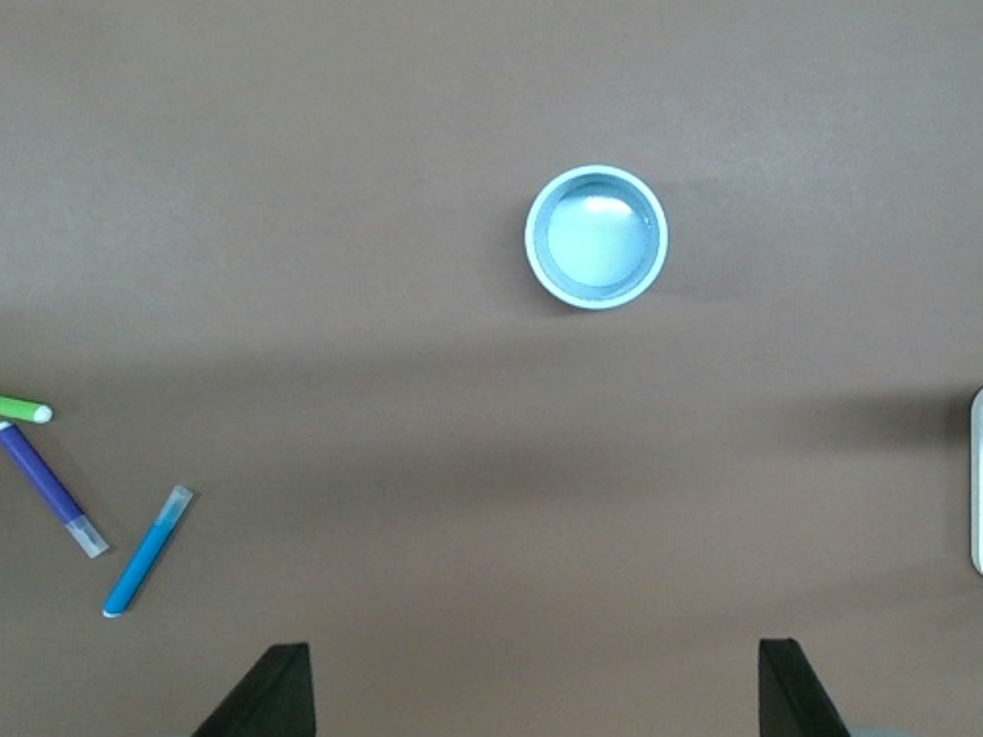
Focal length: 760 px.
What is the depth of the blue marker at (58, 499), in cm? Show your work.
True span ≈ 13.2 cm
Opposite edges: (0, 424), (101, 554)
Span in the image = √((101 − 0)² + (554 − 424)²) = 165 px
Distance from the camera = focal length × true span ÷ span in the image = 760 × 13.2 ÷ 165 = 60.8 cm
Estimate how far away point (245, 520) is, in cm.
62.8
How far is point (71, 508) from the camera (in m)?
0.622
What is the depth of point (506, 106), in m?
0.562
